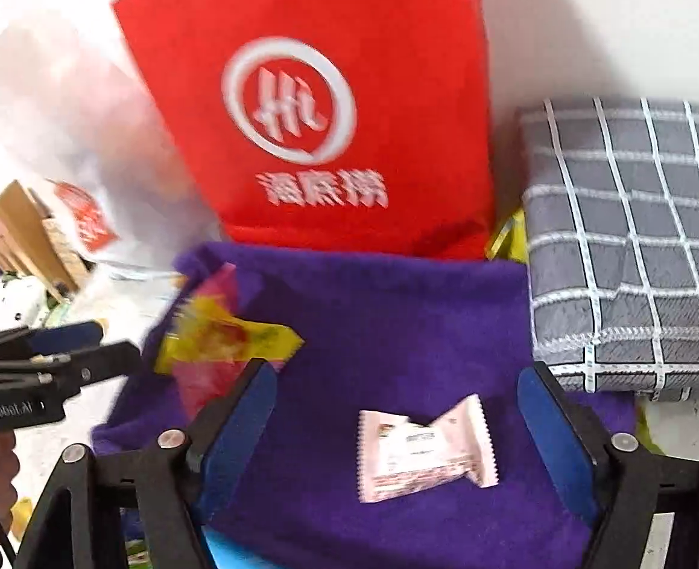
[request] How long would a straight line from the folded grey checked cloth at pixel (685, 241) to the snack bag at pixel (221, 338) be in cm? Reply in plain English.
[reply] My estimate is 32.0 centimeters.
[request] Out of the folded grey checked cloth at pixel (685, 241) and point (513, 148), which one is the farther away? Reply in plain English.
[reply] Point (513, 148) is farther.
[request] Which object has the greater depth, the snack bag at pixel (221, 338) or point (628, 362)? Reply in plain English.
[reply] The snack bag at pixel (221, 338) is farther.
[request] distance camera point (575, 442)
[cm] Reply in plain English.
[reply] Roughly 6.5 centimeters from the viewpoint.
